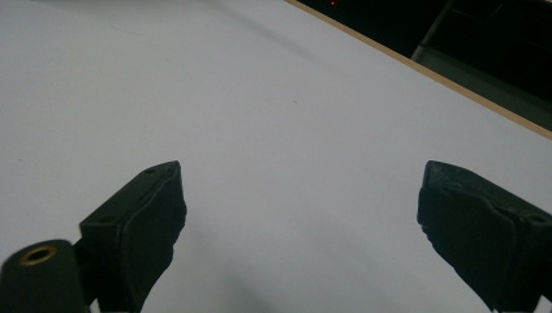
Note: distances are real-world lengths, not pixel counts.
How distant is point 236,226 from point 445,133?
0.245m

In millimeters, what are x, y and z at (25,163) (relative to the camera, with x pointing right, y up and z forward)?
(-135, -4, 151)

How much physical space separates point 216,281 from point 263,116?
0.136 metres

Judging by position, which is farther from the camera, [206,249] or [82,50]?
[82,50]

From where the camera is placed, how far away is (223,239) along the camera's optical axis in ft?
0.493

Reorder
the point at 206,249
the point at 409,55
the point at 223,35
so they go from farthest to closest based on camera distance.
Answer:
the point at 409,55, the point at 223,35, the point at 206,249

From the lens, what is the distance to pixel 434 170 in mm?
88

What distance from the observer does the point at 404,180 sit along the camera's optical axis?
222 millimetres

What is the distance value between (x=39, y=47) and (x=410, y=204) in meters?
0.310

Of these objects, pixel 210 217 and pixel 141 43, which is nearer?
pixel 210 217

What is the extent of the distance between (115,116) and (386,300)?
0.201 m

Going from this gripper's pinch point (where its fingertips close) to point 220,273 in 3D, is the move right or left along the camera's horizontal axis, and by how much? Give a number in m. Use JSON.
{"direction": "left", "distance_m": 0.036}

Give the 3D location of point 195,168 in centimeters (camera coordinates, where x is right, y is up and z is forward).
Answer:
(-5.0, -0.8, 17.8)

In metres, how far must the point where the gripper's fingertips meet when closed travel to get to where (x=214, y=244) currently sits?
0.066

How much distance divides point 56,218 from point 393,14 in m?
1.782

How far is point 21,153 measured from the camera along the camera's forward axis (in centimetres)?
15.5

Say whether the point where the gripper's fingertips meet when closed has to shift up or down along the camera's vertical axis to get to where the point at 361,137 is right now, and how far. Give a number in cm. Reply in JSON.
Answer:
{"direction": "up", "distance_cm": 2.3}

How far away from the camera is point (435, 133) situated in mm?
284

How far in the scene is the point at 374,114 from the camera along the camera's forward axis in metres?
0.282

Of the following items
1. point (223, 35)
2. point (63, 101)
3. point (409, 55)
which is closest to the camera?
point (63, 101)

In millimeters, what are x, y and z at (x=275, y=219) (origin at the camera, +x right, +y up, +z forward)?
(0, -37, 167)

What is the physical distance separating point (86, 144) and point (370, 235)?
0.182 meters

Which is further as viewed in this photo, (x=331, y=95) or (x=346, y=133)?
(x=331, y=95)

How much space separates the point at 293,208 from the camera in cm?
17.6

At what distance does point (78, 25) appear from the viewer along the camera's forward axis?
0.849ft

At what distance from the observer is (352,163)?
0.220 m

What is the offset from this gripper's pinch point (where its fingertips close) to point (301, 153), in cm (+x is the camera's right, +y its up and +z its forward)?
(1.1, 0.9, 10.1)
